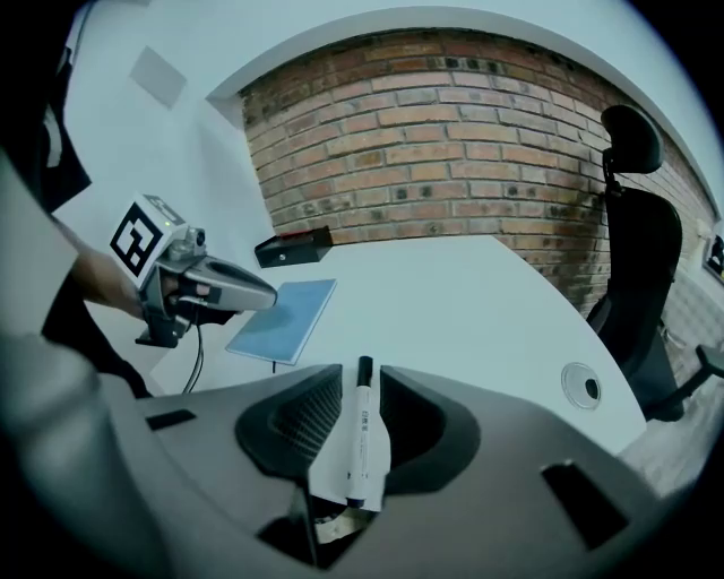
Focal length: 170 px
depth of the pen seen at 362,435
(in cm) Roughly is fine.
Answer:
~13cm.
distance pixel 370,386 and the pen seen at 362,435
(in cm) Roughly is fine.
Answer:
~5cm.
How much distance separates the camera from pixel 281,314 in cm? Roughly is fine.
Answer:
~30cm.
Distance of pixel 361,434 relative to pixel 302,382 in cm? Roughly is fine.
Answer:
~11cm.
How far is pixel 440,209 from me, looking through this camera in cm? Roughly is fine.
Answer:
~49cm.
